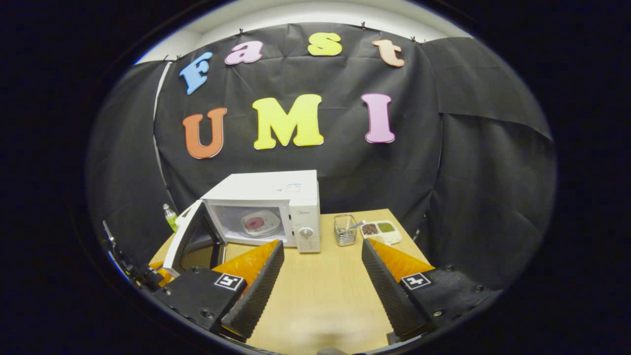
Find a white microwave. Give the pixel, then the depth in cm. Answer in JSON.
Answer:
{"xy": [266, 197], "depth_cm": 46.2}

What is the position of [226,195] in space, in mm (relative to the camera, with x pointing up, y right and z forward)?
(-51, -313, 480)

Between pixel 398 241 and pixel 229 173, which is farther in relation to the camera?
pixel 229 173

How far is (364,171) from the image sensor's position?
0.768 m

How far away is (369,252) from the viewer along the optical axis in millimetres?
116

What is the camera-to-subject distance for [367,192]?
812mm

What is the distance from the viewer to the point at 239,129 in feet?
2.144

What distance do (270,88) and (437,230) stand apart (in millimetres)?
1326

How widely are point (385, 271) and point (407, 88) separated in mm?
899

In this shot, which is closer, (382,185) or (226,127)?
(226,127)

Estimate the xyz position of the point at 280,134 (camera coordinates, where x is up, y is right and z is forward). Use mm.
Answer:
(255, -172, 705)

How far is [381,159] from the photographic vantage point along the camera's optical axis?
74.1 cm

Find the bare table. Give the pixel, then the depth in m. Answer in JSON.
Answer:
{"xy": [320, 291], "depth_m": 0.355}

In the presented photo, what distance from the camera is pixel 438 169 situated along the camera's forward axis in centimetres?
73.8

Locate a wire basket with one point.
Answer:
(345, 230)

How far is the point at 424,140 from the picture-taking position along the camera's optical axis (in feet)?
2.244

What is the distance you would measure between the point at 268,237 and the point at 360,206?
1.728 ft

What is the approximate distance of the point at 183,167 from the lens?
2.243 ft

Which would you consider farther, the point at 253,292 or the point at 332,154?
the point at 332,154

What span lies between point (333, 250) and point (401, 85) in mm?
923
